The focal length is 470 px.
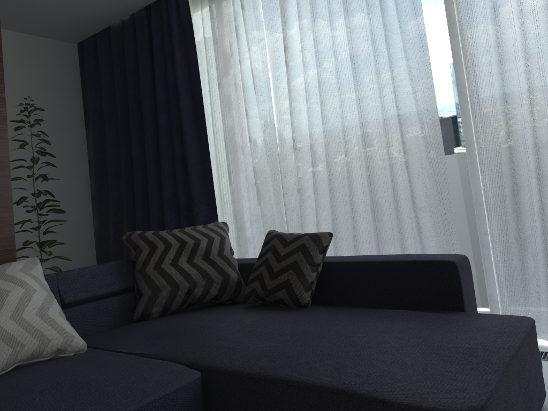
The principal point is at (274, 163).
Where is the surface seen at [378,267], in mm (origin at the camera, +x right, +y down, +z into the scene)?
(463, 465, 2101)

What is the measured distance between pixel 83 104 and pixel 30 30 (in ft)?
2.58

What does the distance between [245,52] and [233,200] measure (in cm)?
108

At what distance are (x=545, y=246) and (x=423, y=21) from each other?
133 centimetres

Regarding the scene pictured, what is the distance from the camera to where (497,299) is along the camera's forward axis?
2473 mm

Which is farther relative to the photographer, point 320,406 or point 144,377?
point 144,377

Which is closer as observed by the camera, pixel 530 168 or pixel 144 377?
pixel 144 377

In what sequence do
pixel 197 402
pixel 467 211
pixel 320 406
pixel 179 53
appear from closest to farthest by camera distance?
1. pixel 320 406
2. pixel 197 402
3. pixel 467 211
4. pixel 179 53

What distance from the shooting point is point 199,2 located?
12.3ft

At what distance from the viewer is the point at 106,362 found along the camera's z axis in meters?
1.69

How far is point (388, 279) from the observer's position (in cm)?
207

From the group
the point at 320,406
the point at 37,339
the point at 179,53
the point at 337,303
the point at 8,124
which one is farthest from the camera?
the point at 8,124

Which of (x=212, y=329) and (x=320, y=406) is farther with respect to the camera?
(x=212, y=329)

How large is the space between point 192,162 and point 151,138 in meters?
0.51

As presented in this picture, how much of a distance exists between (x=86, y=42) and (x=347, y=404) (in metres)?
4.21

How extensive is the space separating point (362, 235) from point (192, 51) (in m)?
1.92

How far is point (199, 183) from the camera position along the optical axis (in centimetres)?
362

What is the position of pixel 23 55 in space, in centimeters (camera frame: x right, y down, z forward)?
(-221, -95, 418)

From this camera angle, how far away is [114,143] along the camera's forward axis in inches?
168

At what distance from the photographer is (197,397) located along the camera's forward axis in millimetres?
1498

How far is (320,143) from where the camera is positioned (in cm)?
308

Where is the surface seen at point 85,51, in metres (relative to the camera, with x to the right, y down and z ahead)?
(-1.79, -1.06, 4.49)

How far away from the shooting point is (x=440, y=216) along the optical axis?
2586mm
